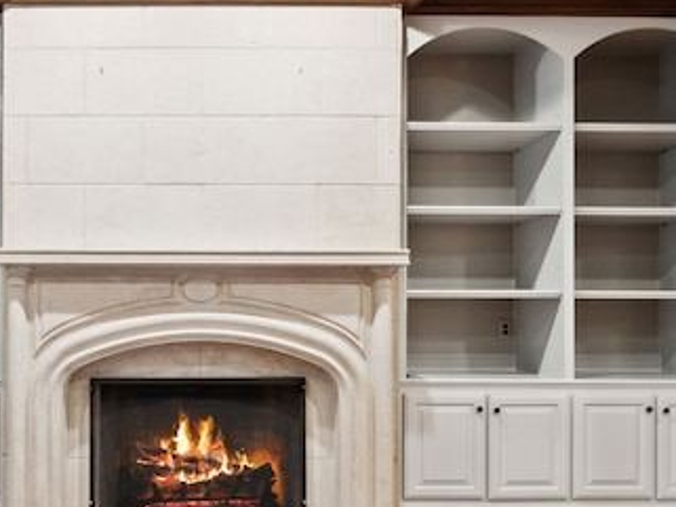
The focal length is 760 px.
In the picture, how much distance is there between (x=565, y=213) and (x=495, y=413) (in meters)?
1.05

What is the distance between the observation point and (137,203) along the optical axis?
3.49 m

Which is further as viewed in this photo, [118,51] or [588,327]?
[588,327]

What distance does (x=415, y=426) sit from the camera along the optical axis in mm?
3848

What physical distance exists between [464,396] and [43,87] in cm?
254

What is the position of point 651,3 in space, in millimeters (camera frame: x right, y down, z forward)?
(1507, -1218, 4218)

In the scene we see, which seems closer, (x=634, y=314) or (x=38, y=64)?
(x=38, y=64)

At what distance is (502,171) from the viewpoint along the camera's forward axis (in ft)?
14.7

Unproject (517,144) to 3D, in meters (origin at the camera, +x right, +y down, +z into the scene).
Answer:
(0.93, -0.57, 4.38)

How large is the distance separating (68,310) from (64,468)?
76 cm

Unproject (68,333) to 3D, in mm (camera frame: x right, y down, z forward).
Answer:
(-1258, 369, 3382)

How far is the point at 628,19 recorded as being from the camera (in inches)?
166

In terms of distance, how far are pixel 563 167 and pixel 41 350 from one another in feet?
8.91

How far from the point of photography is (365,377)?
3.61m

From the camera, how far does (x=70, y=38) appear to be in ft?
11.5

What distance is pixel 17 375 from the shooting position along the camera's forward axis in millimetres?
3294

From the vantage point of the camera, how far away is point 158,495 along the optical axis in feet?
11.7

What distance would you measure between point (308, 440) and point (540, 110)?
2.10 m

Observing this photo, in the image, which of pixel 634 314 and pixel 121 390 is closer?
pixel 121 390

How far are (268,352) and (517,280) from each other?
1.53 m

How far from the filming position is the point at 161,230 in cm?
349
